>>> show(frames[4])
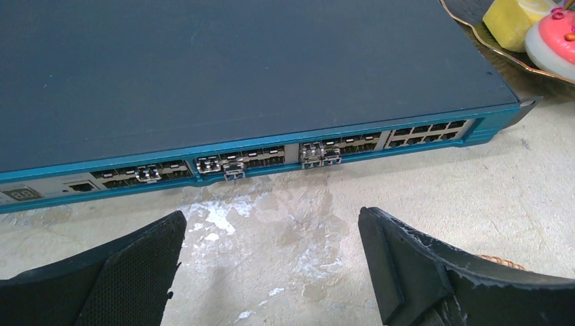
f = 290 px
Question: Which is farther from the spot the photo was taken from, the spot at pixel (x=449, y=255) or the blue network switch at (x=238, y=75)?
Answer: The blue network switch at (x=238, y=75)

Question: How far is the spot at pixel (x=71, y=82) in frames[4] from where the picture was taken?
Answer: 20.8 cm

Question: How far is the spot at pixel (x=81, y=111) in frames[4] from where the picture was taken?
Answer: 19.4 cm

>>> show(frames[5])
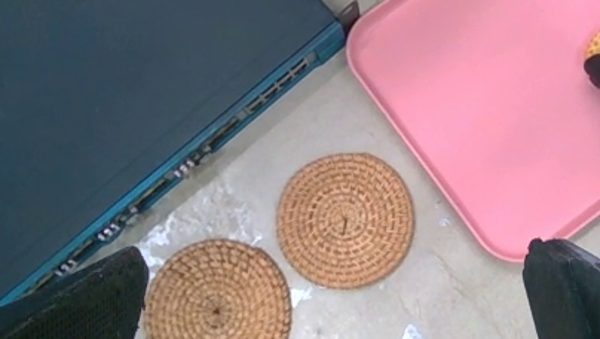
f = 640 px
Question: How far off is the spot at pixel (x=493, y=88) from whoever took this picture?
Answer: 46.0 cm

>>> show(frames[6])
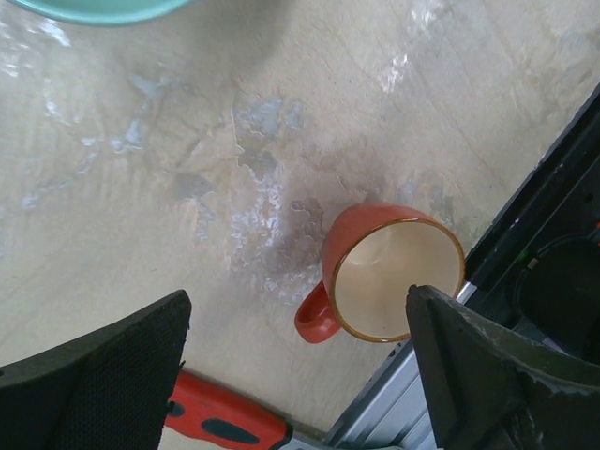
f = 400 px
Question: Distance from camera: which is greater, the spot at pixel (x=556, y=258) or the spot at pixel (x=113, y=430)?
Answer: The spot at pixel (x=556, y=258)

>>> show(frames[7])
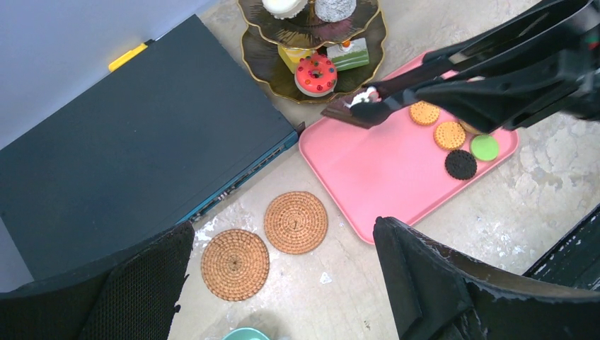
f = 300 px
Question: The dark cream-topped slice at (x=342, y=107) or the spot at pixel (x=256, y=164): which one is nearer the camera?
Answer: The dark cream-topped slice at (x=342, y=107)

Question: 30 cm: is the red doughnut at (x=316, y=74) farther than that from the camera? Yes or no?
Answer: Yes

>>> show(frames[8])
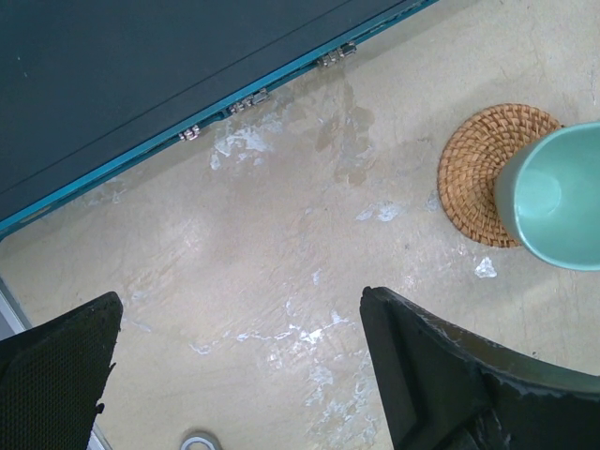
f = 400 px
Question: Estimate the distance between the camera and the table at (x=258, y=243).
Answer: 30.8 cm

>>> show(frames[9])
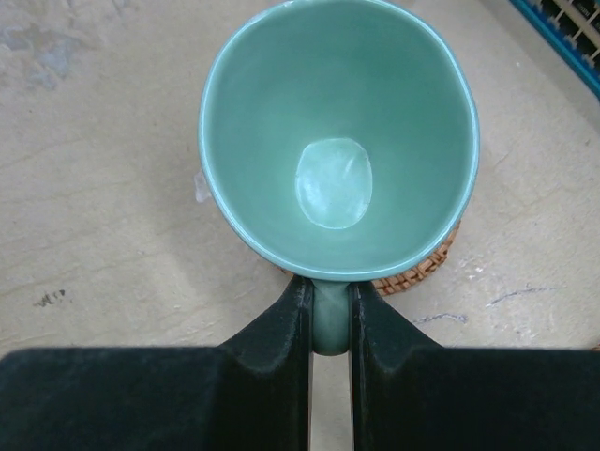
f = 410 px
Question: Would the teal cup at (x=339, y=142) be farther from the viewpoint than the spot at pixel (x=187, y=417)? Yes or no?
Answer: Yes

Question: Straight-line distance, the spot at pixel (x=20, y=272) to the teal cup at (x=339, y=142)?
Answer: 16.0 cm

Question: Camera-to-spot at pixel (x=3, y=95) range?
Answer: 22.3 cm

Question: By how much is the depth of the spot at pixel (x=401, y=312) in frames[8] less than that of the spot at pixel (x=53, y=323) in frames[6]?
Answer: 10.1 cm

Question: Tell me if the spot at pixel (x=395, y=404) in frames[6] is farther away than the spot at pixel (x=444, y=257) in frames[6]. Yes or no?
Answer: Yes

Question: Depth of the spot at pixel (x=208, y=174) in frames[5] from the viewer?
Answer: 49.1 cm

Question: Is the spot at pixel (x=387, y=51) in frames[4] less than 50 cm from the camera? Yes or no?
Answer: Yes

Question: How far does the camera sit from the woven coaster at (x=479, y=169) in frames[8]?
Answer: 31.1 cm

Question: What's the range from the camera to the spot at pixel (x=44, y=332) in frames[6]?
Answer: 21.7 cm

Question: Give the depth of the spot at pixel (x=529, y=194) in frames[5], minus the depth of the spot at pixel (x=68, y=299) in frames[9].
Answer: 24.9 cm

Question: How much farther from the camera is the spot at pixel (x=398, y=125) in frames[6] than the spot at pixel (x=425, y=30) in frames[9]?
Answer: 7.6 cm

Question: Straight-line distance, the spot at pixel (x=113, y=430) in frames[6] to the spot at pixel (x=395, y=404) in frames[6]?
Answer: 23.1 cm

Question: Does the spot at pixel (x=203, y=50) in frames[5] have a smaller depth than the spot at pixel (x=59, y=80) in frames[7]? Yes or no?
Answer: Yes

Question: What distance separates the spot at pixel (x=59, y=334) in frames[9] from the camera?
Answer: 19.2 cm

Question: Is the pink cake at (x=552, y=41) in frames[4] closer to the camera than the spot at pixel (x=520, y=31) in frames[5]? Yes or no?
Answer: Yes

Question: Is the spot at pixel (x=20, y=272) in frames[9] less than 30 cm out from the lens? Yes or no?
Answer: Yes

